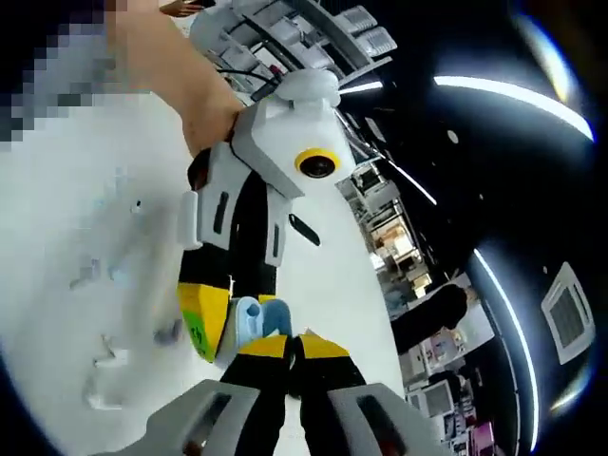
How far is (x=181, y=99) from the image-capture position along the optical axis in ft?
0.364

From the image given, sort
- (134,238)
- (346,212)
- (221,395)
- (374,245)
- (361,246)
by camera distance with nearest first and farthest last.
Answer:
(221,395) < (134,238) < (361,246) < (346,212) < (374,245)

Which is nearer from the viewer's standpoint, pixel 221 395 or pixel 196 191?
pixel 221 395

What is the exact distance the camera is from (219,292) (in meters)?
0.099

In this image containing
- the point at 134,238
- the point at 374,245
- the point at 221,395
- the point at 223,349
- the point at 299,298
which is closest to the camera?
the point at 221,395

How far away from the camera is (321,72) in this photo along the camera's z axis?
8.9 centimetres

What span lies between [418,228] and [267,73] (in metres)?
5.076

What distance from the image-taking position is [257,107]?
99 millimetres

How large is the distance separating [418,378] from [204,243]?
284.0cm

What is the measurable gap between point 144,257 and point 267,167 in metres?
0.140

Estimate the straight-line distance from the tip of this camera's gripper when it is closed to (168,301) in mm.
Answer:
129

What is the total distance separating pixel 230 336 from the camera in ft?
0.321

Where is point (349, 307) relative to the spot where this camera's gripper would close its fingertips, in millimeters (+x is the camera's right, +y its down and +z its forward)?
(124, 119, 360)

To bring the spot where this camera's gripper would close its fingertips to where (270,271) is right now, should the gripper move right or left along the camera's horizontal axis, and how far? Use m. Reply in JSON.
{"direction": "left", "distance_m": 0.031}

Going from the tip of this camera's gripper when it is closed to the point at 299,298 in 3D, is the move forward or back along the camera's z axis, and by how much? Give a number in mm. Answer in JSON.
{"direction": "forward", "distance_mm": 199}

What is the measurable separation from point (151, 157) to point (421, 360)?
112.83 inches

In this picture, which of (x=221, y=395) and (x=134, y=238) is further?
(x=134, y=238)

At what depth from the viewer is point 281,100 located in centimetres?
10.0

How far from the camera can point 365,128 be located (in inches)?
190.83

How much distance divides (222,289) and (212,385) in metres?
0.055

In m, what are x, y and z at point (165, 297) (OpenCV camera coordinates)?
(-0.119, 0.052, 0.148)

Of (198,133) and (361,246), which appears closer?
(198,133)

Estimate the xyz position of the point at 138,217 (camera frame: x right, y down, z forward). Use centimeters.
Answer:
(-16.0, -2.3, 15.5)

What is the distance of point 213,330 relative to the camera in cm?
9.3

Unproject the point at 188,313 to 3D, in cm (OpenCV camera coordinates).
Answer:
(-5.6, 3.9, 8.9)

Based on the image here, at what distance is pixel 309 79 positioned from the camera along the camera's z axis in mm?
89

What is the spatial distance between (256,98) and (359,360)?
126.3cm
